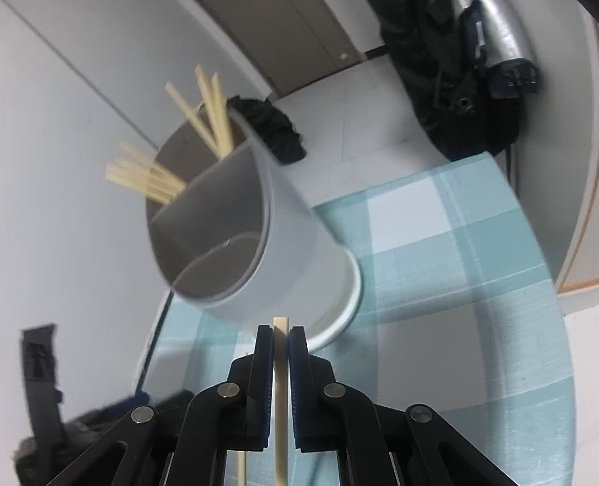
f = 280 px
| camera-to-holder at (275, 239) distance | 0.149 meters |
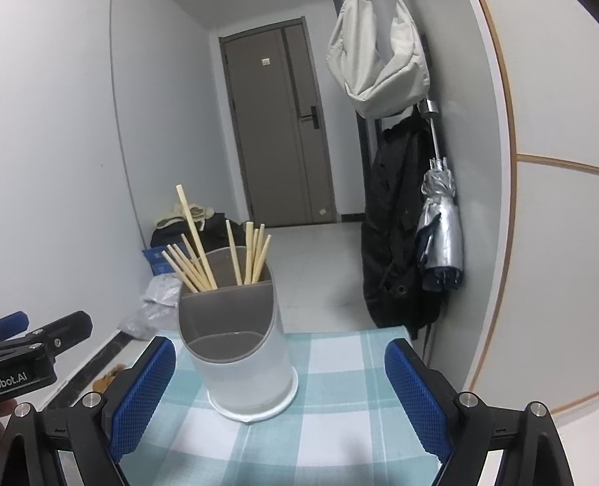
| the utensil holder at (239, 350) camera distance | 0.251 meters |
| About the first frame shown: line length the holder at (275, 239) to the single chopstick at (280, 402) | 0.083 meters |
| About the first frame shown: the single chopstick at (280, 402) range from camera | 0.109 meters |
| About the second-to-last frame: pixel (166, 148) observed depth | 0.197 meters |
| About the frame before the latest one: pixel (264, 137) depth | 1.235 meters |
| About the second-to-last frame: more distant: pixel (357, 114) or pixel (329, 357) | Pixel (357, 114) |
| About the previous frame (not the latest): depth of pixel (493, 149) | 0.353 meters |
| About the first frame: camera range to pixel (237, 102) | 1.196 meters |
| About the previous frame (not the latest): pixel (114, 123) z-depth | 1.012 meters |
